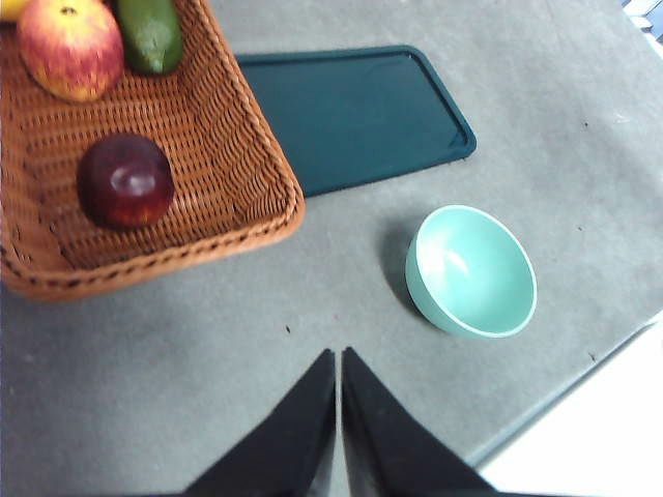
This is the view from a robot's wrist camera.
Prompt: From the camera's view, does the plum add to the count of things on the gripper's left side?
Response: yes

Prompt: Sweeping your gaze down the frame from its upper edge, which would you notice first, the plum or the green fruit at pixel 150,32?
Response: the green fruit

Prompt: Starting from the middle of the photo, should the arm slide right or left to touch the red-and-yellow apple?
Response: left

